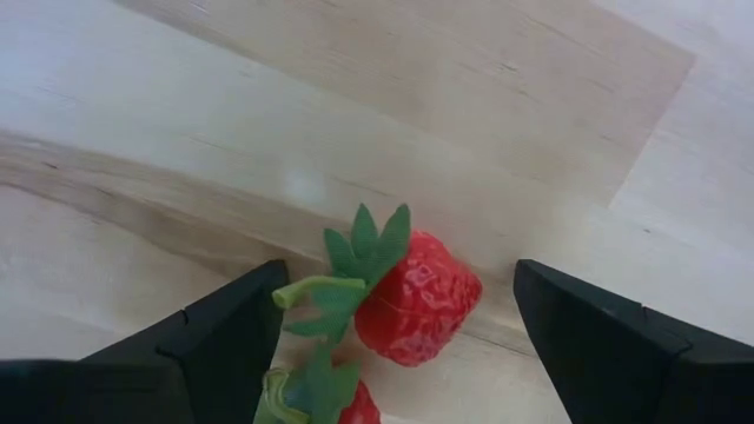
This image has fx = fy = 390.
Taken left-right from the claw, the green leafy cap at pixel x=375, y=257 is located 1 cm to the left.
